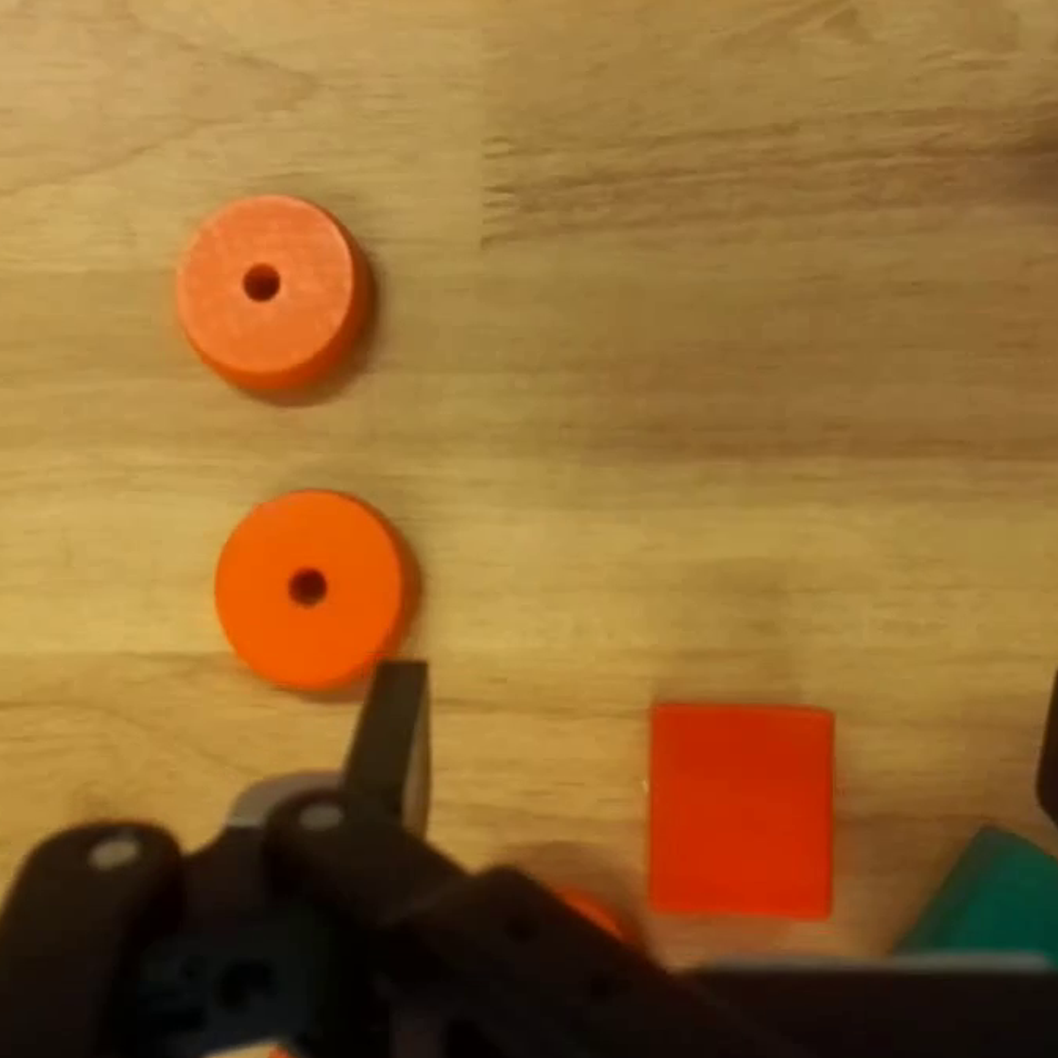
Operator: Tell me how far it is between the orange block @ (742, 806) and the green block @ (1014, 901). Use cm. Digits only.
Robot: 4.2
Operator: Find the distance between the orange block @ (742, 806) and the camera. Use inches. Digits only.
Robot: 7.0
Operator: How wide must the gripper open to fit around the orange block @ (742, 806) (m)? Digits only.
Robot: 0.028
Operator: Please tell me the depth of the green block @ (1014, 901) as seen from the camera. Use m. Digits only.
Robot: 0.174
